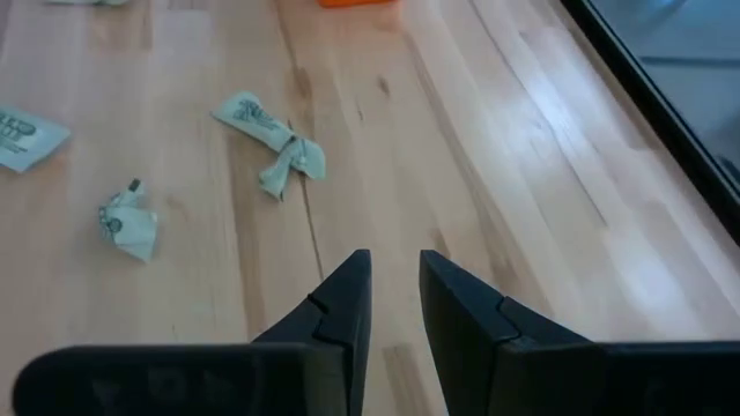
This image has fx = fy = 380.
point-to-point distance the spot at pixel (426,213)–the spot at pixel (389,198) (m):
0.028
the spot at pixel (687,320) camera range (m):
0.269
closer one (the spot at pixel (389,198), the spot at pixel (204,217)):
spot at pixel (204,217)
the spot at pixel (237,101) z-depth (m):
0.263
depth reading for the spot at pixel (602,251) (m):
0.282
